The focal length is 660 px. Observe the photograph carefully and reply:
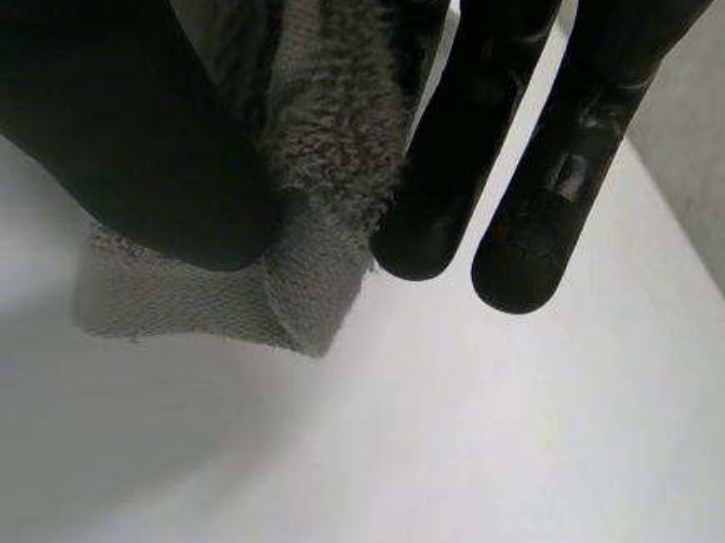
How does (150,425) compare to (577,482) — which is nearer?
(150,425)

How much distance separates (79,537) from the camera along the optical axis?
0.584 feet

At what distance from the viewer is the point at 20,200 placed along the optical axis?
0.203 meters

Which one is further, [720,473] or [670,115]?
[670,115]

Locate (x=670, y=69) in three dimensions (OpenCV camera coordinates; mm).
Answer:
(283, -186, 630)

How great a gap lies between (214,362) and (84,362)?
4.6 cm

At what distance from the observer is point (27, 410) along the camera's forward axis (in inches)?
7.15

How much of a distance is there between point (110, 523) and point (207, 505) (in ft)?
0.106

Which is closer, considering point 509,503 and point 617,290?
point 509,503

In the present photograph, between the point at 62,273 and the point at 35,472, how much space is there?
6.3 cm

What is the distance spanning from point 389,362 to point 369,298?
0.099 feet

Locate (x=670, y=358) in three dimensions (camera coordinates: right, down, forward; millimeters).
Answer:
(225, 65, 495)

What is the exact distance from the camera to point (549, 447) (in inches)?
13.44

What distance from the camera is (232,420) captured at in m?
0.225

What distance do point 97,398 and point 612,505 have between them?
28.5 centimetres

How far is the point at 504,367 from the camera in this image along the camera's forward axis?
342mm

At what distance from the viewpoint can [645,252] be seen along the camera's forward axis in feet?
1.832

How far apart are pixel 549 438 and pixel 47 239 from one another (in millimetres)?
261

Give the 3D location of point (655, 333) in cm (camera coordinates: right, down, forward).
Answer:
(21.4, 4.6, 49.5)

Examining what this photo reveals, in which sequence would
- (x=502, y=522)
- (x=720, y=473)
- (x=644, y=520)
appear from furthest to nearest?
1. (x=720, y=473)
2. (x=644, y=520)
3. (x=502, y=522)

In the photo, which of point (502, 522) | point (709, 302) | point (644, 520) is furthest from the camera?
point (709, 302)

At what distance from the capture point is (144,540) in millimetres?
189

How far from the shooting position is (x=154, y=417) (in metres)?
0.206
